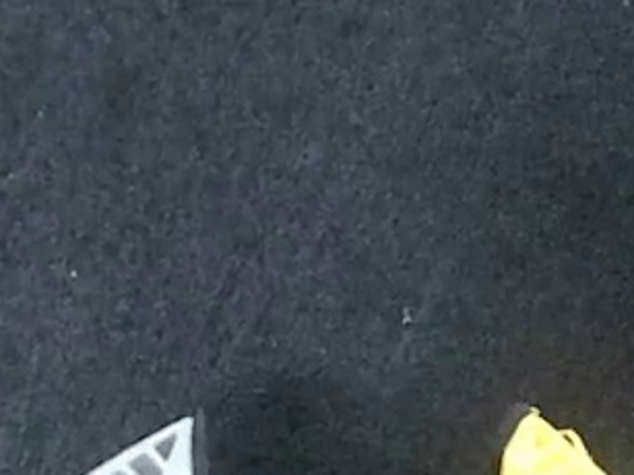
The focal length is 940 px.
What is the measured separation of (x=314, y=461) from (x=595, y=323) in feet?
0.168

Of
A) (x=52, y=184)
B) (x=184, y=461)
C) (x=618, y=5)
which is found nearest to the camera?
(x=184, y=461)

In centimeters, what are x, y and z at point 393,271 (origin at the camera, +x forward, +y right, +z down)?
(14.8, 1.2, 0.5)

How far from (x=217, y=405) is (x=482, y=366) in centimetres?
4.2

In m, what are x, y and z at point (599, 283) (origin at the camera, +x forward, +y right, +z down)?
(0.155, 0.046, 0.008)

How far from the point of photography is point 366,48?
15.0 centimetres

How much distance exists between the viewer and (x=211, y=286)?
0.141 m

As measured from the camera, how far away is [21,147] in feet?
0.448

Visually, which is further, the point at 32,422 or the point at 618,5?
the point at 618,5

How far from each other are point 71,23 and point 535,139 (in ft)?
0.245

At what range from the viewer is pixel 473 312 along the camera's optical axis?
150 millimetres

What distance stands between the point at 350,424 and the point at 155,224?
0.043 m

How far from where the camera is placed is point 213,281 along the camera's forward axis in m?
0.141

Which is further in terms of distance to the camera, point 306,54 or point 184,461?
point 306,54

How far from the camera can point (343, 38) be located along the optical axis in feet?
0.491

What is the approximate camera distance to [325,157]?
14.7 centimetres

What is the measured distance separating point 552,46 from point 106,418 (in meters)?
0.092

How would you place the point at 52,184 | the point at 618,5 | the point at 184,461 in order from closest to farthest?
the point at 184,461
the point at 52,184
the point at 618,5

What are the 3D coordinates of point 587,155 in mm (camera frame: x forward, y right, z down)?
(157, 44, -13)

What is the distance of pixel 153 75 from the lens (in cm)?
14.2

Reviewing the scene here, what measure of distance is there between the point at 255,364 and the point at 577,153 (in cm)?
6.3

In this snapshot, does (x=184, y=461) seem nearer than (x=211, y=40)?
Yes

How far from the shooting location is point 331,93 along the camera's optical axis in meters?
0.148
